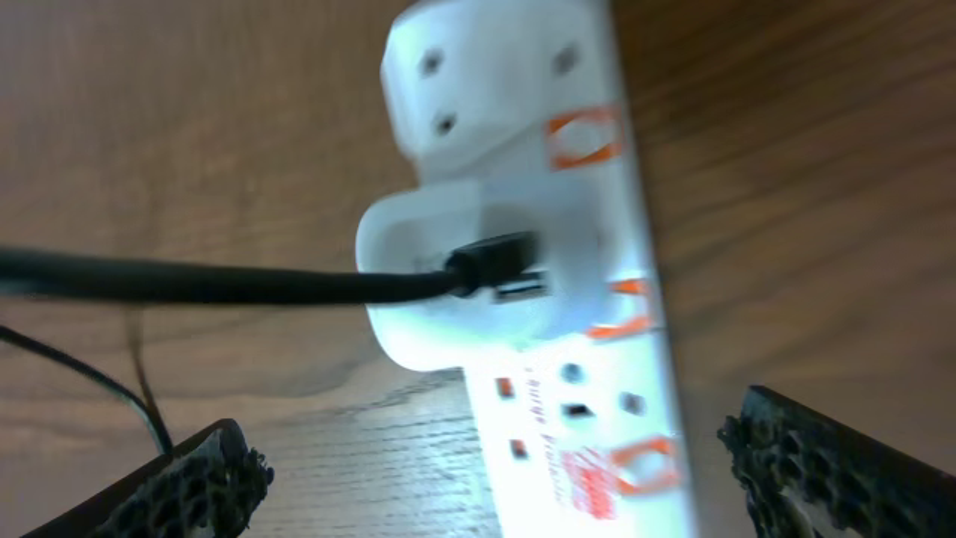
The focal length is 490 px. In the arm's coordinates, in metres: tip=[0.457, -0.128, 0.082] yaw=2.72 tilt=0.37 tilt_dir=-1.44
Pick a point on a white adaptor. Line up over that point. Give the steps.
White adaptor: at (502, 82)
Where the gripper would land: (514, 349)
Offset right in the image: about -0.005 m
Offset up in the image: about 0.083 m
Image right, in the arm's axes = (cos(yaw), sin(yaw)) = (cos(2.72), sin(2.72)) = (-0.912, 0.409)
Image up, in the arm's axes = (-sin(yaw), cos(yaw)) = (-0.409, -0.912)
Move = offset right * image right + offset up * image up = -0.005 * (-0.912, 0.409) + 0.083 * (-0.409, -0.912) = (-0.029, -0.078) m
Goal = tip + move = (0.457, -0.128) + (-0.029, -0.078) = (0.428, -0.206) m
Length of the move = sqrt((-0.029)^2 + (-0.078)^2) = 0.083 m
Lined up already (within 0.02 m)? 0.083 >= 0.02, so no
